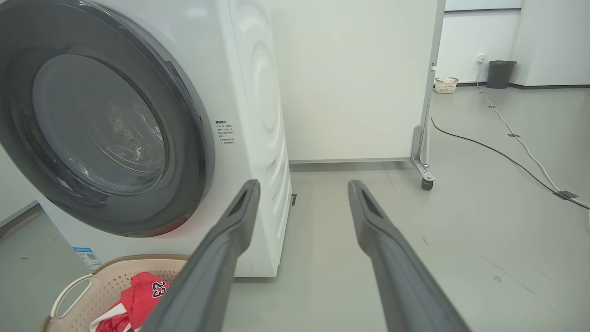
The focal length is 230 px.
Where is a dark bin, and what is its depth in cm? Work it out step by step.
Location: (500, 74)
Edge pixels: (487, 72), (510, 75)
Size in the image = √((510 - 487)² + (75 - 72)²) = 23 px
Actual size ≈ 24.4 cm
Distance = focal length × actual size / size in the image = 230 × 24.4 / 23 = 244.0 cm
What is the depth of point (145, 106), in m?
0.422
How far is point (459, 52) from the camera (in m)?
2.520
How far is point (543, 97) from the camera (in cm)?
205.5
